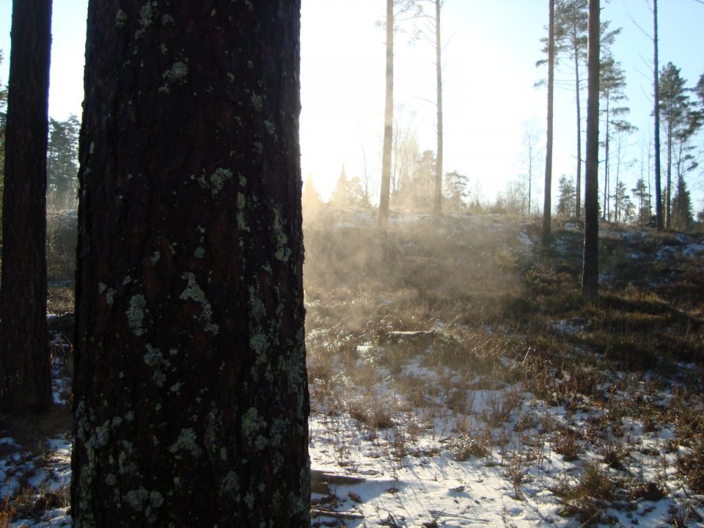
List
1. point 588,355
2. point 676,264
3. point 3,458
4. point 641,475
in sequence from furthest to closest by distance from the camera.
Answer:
1. point 676,264
2. point 588,355
3. point 3,458
4. point 641,475

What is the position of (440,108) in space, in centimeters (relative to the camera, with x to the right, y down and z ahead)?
(433, -763, 2164)

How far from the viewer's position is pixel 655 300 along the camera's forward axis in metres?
10.9

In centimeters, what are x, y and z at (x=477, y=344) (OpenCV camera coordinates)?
(225, 145, 793)

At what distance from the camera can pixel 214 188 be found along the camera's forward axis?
1167 mm

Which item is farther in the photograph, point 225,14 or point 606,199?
point 606,199

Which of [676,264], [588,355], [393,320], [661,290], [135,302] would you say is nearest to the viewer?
[135,302]

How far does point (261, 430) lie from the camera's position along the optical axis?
1.21 metres

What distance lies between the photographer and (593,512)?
10.5ft

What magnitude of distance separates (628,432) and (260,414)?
491 centimetres

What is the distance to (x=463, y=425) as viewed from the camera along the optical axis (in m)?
4.89

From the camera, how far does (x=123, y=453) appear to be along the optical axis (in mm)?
1122

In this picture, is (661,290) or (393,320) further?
(661,290)

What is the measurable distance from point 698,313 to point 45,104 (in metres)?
12.9

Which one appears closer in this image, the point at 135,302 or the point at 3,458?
the point at 135,302

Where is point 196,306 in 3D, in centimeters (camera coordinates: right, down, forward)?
(-40, 11, 113)

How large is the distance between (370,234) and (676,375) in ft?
42.0

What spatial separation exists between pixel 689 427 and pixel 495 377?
95.0 inches

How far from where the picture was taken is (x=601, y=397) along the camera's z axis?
234 inches

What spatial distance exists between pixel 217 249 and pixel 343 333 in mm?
8050

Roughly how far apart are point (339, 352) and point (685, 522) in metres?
5.62

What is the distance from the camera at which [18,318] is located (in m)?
5.34

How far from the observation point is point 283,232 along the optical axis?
1.30 meters
